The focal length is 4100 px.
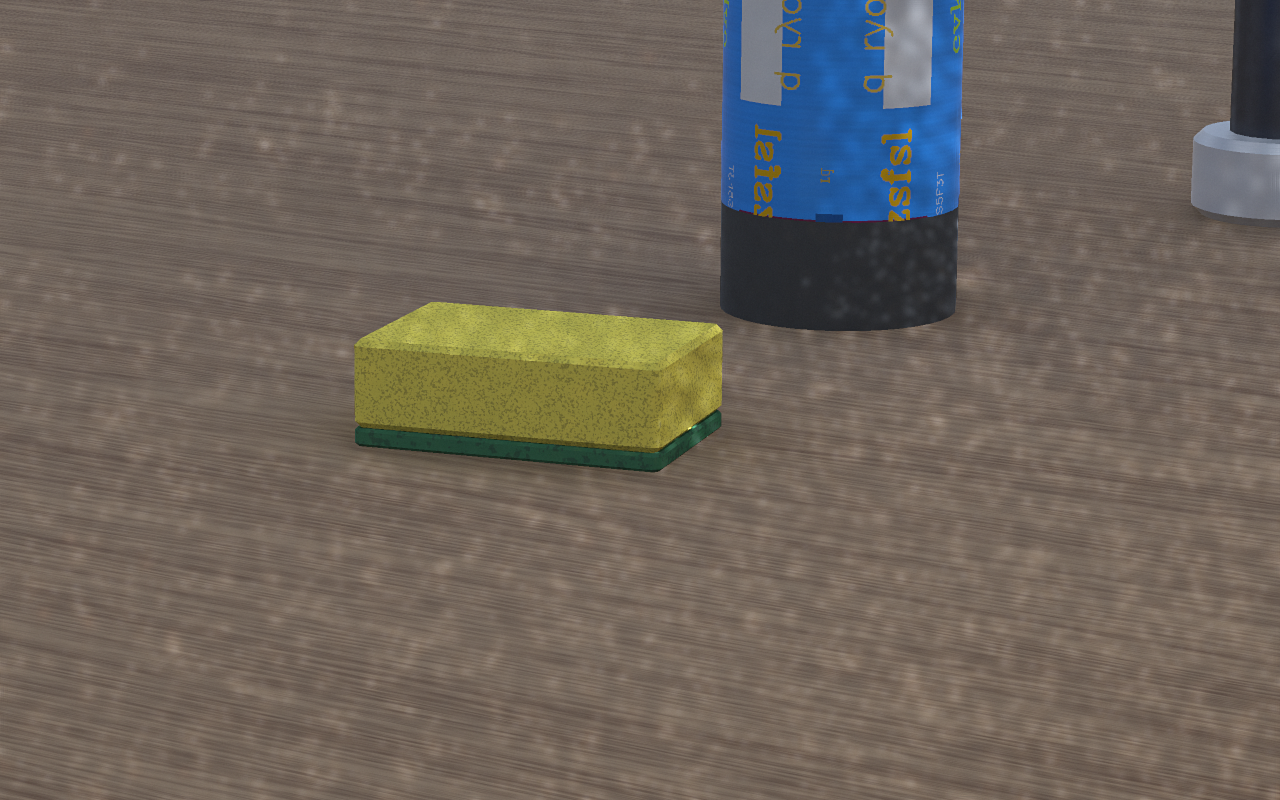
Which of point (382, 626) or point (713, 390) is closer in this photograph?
point (382, 626)

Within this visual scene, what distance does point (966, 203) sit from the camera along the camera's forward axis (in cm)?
174.2

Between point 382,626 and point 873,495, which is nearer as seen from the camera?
point 382,626

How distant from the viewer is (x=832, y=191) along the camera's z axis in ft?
4.839

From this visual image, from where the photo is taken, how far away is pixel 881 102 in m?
1.469

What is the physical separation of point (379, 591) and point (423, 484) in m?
0.122

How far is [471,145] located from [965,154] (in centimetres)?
22.6

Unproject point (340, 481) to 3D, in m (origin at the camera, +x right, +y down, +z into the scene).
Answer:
(-0.092, 0.025, 1.264)

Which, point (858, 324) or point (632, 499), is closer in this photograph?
point (632, 499)

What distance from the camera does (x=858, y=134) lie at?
1.470 m

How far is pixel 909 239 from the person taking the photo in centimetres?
148.6

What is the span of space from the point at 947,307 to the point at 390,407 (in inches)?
11.26

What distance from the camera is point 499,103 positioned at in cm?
199.8

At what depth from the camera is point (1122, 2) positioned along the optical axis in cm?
238.6

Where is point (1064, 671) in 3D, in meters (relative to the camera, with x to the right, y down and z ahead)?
(0.111, 0.071, 1.073)

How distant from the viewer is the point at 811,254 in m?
1.482
